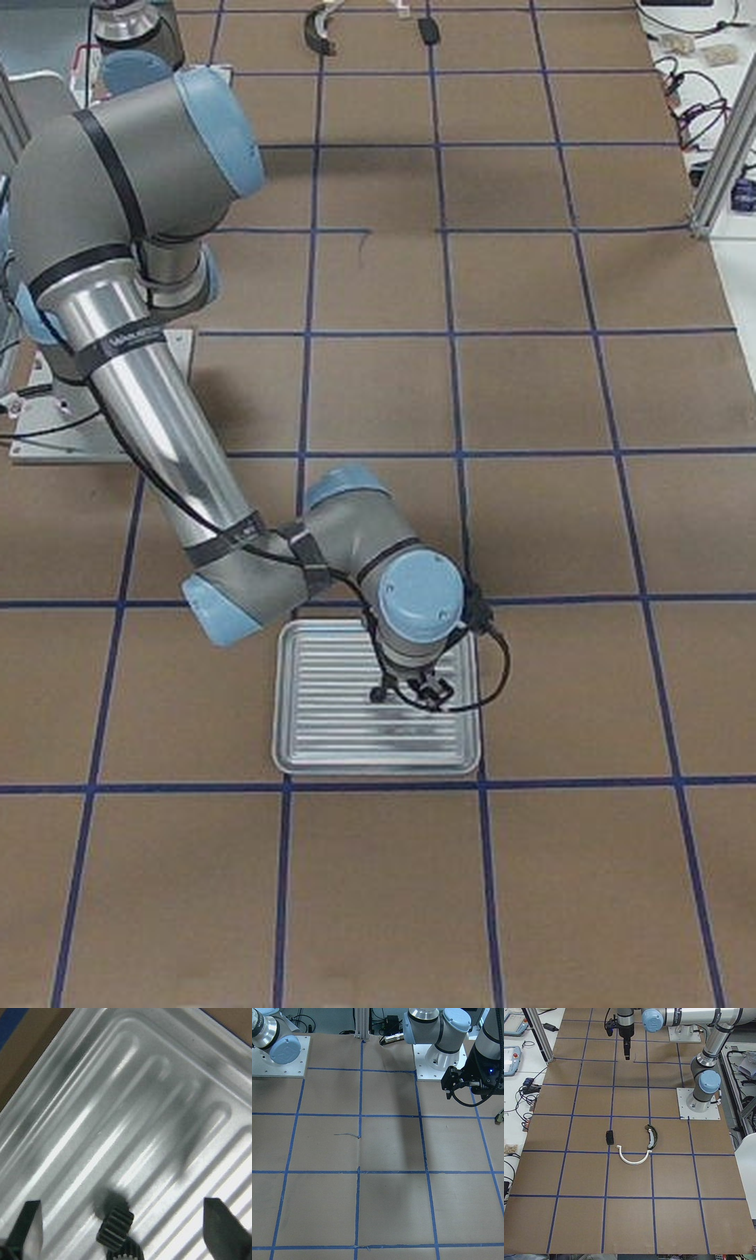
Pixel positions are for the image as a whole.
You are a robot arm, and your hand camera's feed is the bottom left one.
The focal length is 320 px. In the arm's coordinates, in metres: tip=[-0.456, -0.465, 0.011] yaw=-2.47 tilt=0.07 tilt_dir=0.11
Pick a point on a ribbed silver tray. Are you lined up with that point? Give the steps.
Ribbed silver tray: pixel (138, 1069)
Spot straight below the gripper: (121, 1203)
Error right in the picture: about 0.010 m
Error up in the picture: about 0.071 m
Picture right, in the arm's axes = (cos(yaw), sin(yaw)) = (cos(-2.47), sin(-2.47)) = (-0.783, -0.622)
Picture up, in the arm's axes = (-sin(yaw), cos(yaw)) = (0.622, -0.783)
Move = error right * picture right + error up * picture up = 0.010 * (-0.783, -0.622) + 0.071 * (0.622, -0.783) = (0.036, -0.062) m
Goal = tip + move = (-0.456, -0.465) + (0.036, -0.062) = (-0.420, -0.527) m
Length of the move = sqrt(0.036^2 + (-0.062)^2) = 0.072 m
Lined up (within 0.02 m)? 0.072 >= 0.02, so no
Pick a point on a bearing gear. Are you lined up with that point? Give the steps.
Bearing gear: pixel (115, 1227)
Spot straight below the gripper: (121, 1203)
Error right in the picture: about -0.004 m
Error up in the picture: about -0.010 m
Picture right, in the arm's axes = (cos(yaw), sin(yaw)) = (cos(-2.47), sin(-2.47)) = (-0.783, -0.622)
Picture up, in the arm's axes = (-sin(yaw), cos(yaw)) = (0.622, -0.783)
Move = error right * picture right + error up * picture up = -0.004 * (-0.783, -0.622) + (-0.010) * (0.622, -0.783) = (-0.003, 0.010) m
Goal = tip + move = (-0.456, -0.465) + (-0.003, 0.010) = (-0.459, -0.455) m
Length of the move = sqrt((-0.003)^2 + 0.010^2) = 0.010 m
Lined up (within 0.02 m)? 0.010 < 0.02, so yes
